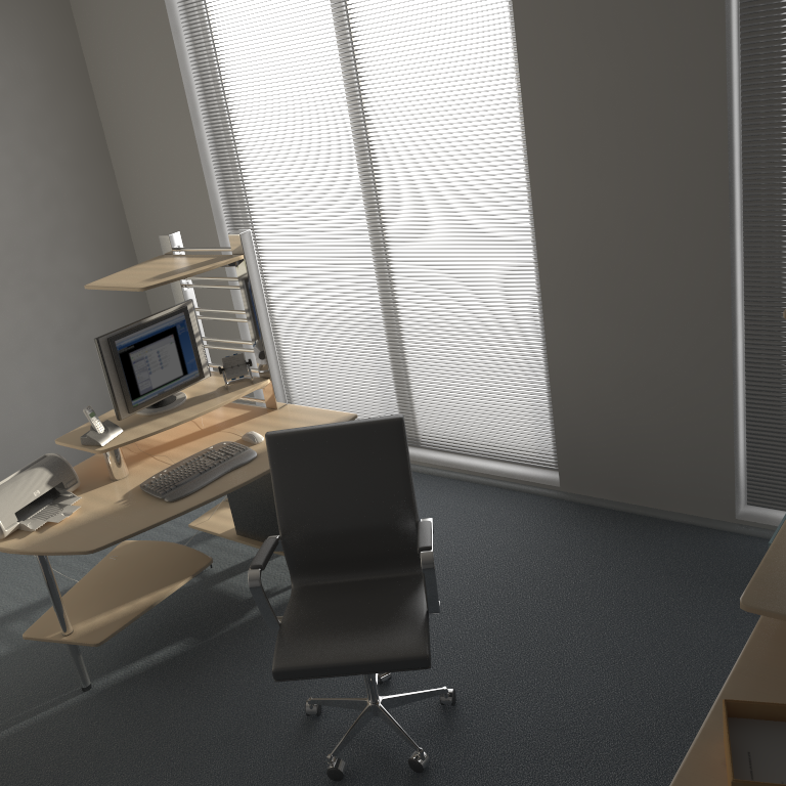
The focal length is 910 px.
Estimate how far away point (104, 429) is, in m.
3.774
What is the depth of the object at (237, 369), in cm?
413.8
